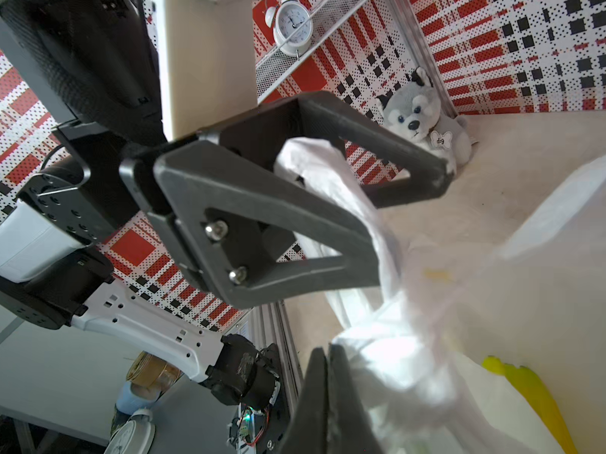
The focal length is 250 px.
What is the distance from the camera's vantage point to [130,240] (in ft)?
2.190

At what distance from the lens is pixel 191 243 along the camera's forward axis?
0.111 meters

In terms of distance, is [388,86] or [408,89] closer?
[408,89]

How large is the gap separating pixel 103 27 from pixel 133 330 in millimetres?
369

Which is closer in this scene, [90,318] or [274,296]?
[274,296]

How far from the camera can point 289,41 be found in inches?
20.40

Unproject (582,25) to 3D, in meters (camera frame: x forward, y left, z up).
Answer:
(0.381, -0.471, 0.317)

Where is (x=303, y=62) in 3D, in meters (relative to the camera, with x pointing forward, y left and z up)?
(0.630, -0.006, 0.382)

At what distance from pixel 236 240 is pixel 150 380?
87.7 cm

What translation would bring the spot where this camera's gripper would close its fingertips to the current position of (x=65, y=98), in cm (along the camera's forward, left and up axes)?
(4.1, 12.7, 10.9)

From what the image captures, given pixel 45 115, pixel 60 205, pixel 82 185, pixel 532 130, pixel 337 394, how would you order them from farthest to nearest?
pixel 45 115
pixel 532 130
pixel 60 205
pixel 82 185
pixel 337 394

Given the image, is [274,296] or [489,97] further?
[489,97]

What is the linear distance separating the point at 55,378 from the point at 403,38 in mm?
1361

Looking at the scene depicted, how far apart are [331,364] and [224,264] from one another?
54 millimetres

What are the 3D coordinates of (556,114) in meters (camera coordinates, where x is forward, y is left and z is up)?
(0.467, -0.514, 0.213)

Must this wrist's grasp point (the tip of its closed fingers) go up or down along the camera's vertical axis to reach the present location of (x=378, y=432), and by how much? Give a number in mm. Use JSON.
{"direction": "down", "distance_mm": 17}

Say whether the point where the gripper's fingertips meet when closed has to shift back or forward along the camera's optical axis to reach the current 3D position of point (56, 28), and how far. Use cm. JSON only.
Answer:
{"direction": "forward", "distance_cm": 3.0}

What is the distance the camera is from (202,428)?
589 mm

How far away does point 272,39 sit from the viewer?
591 millimetres

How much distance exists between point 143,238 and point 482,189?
2.572 ft

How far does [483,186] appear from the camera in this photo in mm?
479

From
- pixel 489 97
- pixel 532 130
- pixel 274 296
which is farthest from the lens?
pixel 489 97

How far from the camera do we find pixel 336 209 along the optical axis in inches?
3.21

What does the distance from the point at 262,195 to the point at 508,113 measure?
0.785m

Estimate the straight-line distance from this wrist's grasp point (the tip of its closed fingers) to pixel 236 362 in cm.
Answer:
39.9

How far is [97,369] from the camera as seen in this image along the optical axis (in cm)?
85.8

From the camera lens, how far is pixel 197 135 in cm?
11.3
